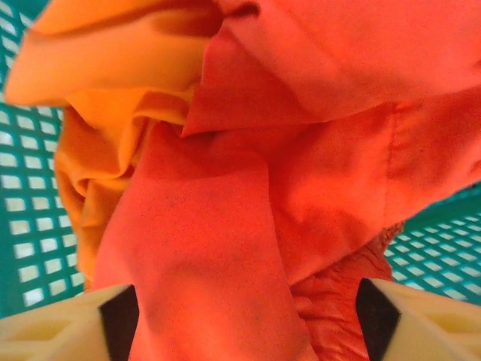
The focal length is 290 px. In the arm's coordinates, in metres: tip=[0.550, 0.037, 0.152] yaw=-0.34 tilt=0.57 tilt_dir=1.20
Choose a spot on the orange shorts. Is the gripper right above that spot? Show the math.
Orange shorts: at (248, 189)
Spot straight below the gripper: (247, 289)
Offset right in the image ~ 0.002 m
Offset up in the image ~ 0.038 m
Image right, in the arm's axes = (cos(yaw), sin(yaw)) = (cos(-0.34), sin(-0.34)) = (0.943, -0.333)
Image up, in the arm's axes = (-sin(yaw), cos(yaw)) = (0.333, 0.943)
Move = offset right * image right + offset up * image up = 0.002 * (0.943, -0.333) + 0.038 * (0.333, 0.943) = (0.015, 0.035) m
New position = tip + move = (0.550, 0.037) + (0.015, 0.035) = (0.565, 0.072) m
Distance to move = sqrt(0.015**2 + 0.035**2) = 0.038 m
Lined up (within 0.02 m)? 0.038 >= 0.02, so no
